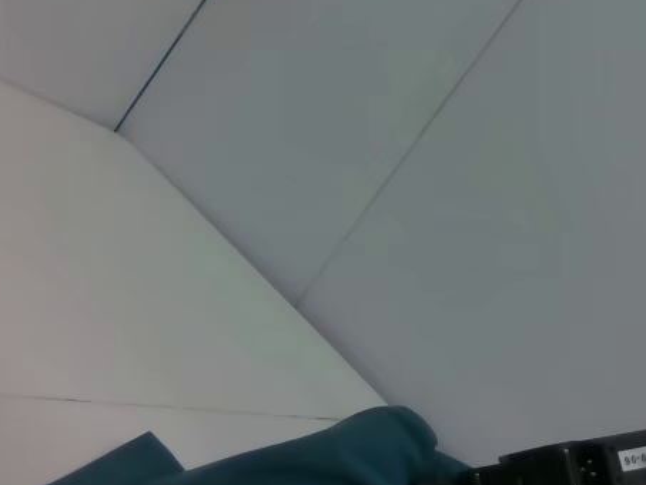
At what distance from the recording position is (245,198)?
3.494 ft

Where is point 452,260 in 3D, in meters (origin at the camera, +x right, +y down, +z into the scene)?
(0.136, 0.019, 0.911)

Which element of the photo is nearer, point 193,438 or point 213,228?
point 193,438

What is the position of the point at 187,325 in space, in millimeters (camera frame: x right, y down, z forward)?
(-112, 69, 726)

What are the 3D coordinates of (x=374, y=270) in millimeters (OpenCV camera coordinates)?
(57, 31, 959)

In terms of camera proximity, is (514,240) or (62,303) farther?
(514,240)

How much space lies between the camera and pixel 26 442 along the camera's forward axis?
444 mm

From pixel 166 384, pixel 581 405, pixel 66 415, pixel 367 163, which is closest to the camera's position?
pixel 66 415

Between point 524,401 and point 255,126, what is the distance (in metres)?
0.47

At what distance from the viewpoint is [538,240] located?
867 mm

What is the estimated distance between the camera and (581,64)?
2.855 feet

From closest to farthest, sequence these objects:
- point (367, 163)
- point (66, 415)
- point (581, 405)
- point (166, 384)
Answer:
1. point (66, 415)
2. point (166, 384)
3. point (581, 405)
4. point (367, 163)

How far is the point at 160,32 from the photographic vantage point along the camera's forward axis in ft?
3.69

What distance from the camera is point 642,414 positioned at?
790mm

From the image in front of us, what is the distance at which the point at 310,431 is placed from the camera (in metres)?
0.70

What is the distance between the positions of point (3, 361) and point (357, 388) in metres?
0.45

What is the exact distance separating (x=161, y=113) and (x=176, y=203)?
0.16 meters

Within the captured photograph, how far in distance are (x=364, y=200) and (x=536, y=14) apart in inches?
10.65

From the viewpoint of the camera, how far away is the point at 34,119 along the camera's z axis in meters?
0.97

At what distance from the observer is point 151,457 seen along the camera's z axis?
50.5 centimetres

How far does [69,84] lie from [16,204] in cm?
40.3

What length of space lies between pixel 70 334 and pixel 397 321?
0.43 meters
